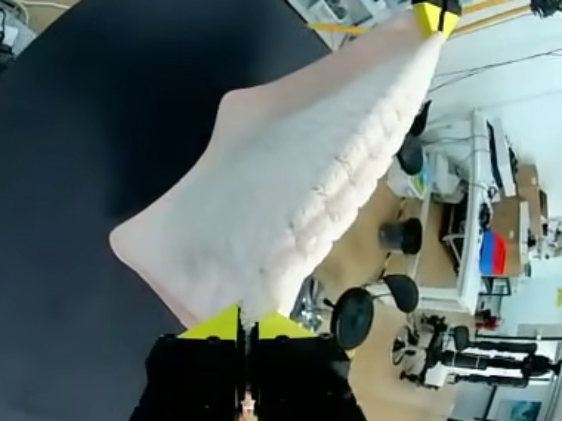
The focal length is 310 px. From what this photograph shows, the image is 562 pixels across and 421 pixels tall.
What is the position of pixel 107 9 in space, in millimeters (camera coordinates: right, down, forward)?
(-292, -349, 393)

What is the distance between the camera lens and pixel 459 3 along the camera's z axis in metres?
0.221

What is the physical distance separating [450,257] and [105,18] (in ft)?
12.546

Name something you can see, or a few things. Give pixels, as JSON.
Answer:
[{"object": "towel", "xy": [289, 182]}]

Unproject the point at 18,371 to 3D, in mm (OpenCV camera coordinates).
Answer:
(-365, 240, 280)

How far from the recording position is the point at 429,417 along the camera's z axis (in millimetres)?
3184

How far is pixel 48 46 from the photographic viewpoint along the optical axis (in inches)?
13.02

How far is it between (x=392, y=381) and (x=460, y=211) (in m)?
1.832

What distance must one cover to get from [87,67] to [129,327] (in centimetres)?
41.1

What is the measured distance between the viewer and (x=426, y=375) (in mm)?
2383

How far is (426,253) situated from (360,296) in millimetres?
1722

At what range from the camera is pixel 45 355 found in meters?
0.313

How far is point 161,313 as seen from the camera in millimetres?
444

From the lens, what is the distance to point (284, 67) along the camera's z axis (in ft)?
2.150

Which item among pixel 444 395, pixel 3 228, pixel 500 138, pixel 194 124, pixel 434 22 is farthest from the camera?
pixel 444 395

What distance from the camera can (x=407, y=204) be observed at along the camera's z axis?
2599 mm

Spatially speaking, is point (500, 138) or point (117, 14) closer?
point (117, 14)
